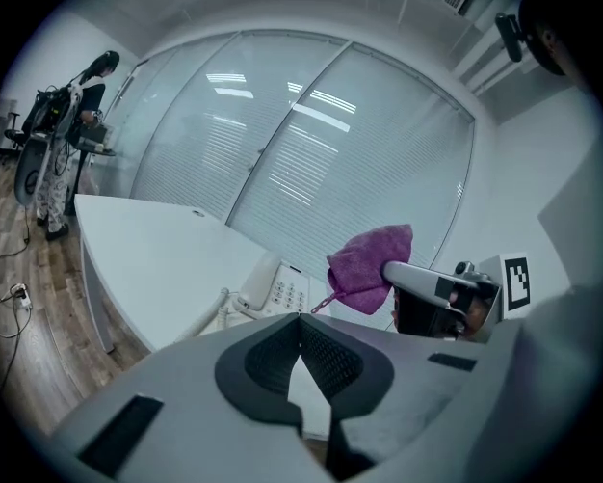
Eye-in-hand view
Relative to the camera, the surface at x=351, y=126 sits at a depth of 614 mm.
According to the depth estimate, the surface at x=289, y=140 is 656 mm from the camera.
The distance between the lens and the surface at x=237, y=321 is 227 mm.
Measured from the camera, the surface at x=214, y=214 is 717 mm away.
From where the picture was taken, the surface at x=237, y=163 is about 677 mm away.
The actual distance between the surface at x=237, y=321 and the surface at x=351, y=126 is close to 908 mm.
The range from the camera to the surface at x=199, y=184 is 711 mm.
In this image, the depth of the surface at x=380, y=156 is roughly 614 mm.
